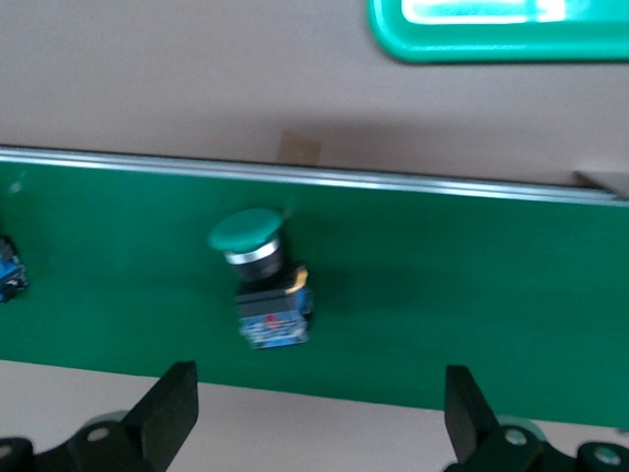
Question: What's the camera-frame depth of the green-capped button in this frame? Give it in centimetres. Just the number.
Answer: 23.1

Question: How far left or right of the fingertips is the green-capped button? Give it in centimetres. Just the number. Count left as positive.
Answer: +4.6

